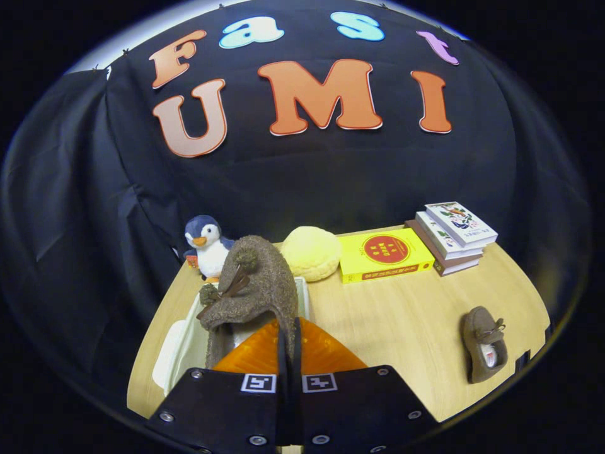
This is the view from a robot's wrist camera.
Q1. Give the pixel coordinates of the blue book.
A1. not found

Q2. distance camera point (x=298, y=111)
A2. 22.3 inches

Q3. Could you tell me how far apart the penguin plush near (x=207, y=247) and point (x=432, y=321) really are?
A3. 24.4 inches

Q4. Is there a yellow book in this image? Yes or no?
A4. yes

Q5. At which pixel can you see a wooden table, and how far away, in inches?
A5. (x=398, y=315), 15.5 inches

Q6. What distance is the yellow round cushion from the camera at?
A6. 19.4 inches

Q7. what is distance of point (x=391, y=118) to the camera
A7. 22.3 inches

